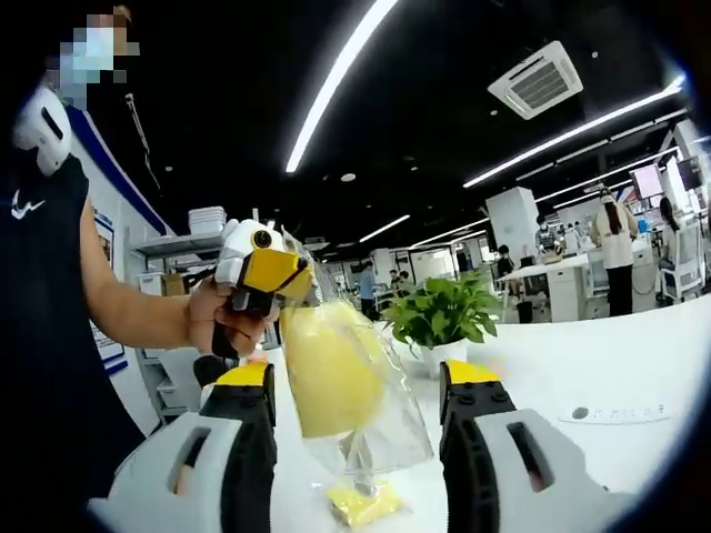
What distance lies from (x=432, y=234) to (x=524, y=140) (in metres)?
3.262

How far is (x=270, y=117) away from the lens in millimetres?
1896

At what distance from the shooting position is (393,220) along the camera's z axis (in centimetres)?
538.5

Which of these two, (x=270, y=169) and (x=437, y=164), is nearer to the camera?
(x=270, y=169)

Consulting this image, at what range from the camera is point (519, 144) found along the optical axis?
2.681m

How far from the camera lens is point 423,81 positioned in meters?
1.659

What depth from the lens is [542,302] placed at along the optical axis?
2.717 m

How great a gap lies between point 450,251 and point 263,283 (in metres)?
5.759

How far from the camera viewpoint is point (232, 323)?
21.4 cm

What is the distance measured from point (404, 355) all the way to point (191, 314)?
893mm

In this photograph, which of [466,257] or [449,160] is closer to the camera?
[449,160]

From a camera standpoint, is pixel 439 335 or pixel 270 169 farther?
pixel 270 169

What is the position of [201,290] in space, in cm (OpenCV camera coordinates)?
(-16.7, 3.0, 21.0)

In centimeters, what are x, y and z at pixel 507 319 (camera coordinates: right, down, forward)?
(248.4, 94.2, 323.5)

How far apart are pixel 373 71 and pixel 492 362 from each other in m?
2.205

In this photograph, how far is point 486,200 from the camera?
17.124 feet

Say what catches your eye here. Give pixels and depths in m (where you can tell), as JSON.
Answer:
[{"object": "potted green plant", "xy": [446, 317], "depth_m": 0.602}, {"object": "small white strip", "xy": [618, 414]}, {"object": "clear plastic bag", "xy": [390, 428]}, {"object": "pale yellow silicone block", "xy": [331, 373]}, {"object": "white table", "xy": [633, 355]}]

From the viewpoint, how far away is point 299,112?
1.934 meters
